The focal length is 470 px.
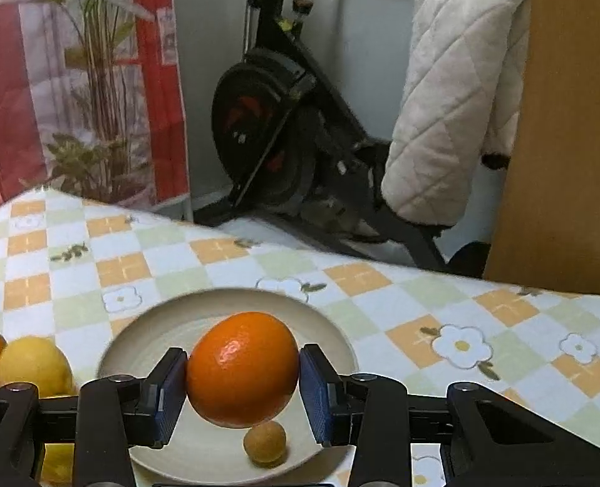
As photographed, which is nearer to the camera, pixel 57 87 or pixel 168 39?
pixel 57 87

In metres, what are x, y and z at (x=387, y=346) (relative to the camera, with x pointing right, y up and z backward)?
(0.076, -0.088, -0.392)

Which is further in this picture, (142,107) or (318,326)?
(142,107)

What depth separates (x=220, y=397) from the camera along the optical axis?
129 mm

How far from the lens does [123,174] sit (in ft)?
3.701

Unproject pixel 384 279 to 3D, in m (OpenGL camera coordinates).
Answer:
(0.088, -0.037, -0.479)

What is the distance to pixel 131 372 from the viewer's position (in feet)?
1.144

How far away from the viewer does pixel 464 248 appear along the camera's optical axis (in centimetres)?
126.6

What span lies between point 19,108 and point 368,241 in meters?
1.054

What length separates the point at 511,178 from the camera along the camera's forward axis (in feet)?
1.853

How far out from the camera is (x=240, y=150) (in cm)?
145.1

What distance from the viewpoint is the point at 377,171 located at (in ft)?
3.453

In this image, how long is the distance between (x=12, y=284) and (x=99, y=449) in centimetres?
47.5

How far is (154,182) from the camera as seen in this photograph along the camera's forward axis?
120.4 cm

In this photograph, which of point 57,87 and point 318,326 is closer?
point 318,326

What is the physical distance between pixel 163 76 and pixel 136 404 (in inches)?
44.88

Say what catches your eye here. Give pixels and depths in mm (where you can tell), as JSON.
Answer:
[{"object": "lemon", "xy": [34, 366], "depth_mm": 293}, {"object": "plate", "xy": [331, 340]}]

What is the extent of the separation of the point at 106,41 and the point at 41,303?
0.775 m
